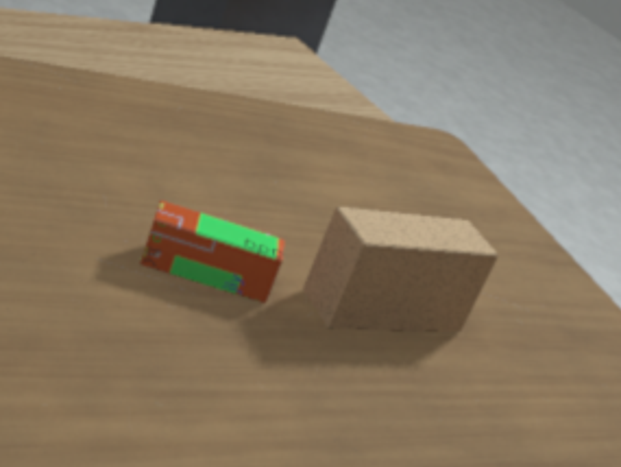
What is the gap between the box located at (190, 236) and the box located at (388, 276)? 1.6 cm
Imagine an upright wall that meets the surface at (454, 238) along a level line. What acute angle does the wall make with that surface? 89°
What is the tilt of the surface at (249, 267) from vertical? 0°
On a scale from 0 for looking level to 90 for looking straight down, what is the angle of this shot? 27°
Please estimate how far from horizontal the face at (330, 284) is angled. 90°
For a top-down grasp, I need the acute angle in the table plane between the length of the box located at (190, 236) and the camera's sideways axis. 2°
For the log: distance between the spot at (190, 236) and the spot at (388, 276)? 8.6 cm
